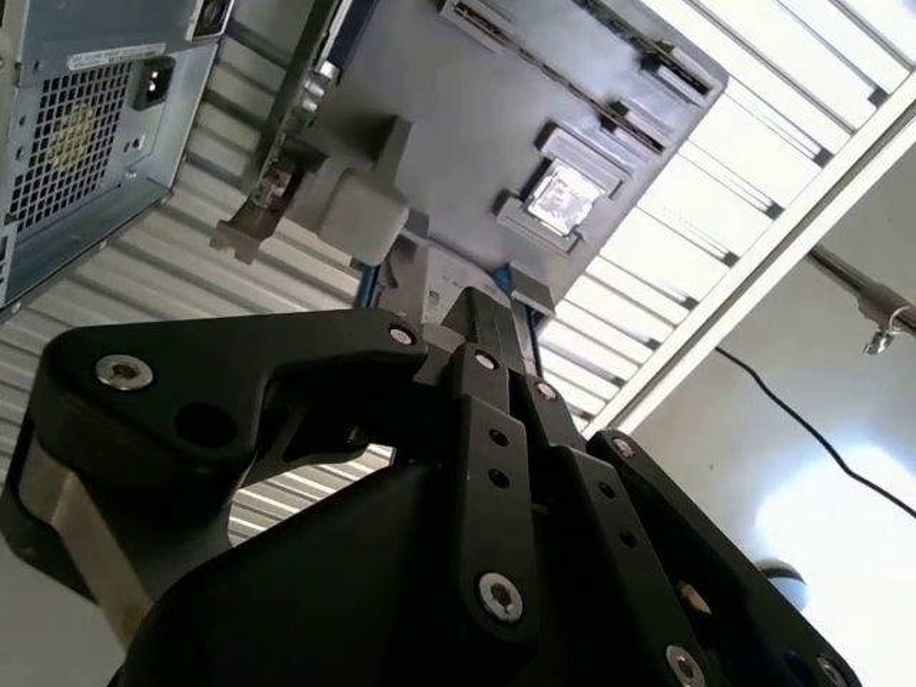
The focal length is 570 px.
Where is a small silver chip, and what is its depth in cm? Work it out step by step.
Pixel: (564, 196)
Edge pixels: (545, 225), (580, 175)
Size in pixels = sqrt((580 - 545)**2 + (225 - 175)**2) = 61 px
Real size ~ 3.6 cm
Depth = focal length * real size / size in pixels = 570 * 3.6 / 61 = 33.6 cm
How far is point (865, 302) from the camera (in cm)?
52.7
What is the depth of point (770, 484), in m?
1.61
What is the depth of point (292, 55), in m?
0.31
